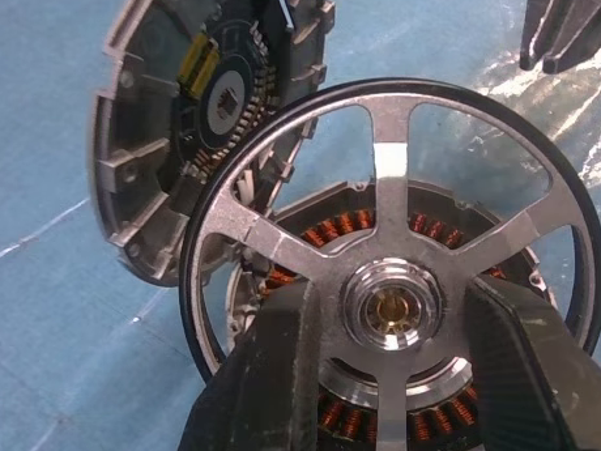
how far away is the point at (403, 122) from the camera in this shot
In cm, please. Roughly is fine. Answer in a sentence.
The range from the camera to the point at (403, 122) is 9 cm.

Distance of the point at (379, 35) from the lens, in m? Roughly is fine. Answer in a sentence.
The point at (379, 35) appears at a camera distance of 0.28 m.

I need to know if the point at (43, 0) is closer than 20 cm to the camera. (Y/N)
N

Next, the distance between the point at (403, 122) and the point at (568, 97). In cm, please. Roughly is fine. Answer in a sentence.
The Euclidean distance from the point at (403, 122) to the point at (568, 97) measures 20 cm.

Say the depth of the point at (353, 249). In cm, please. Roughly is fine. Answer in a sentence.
From the viewpoint of this photo, the point at (353, 249) is 10 cm away.

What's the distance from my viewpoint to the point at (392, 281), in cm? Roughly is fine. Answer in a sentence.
Along the camera's viewing axis, the point at (392, 281) is 9 cm out.

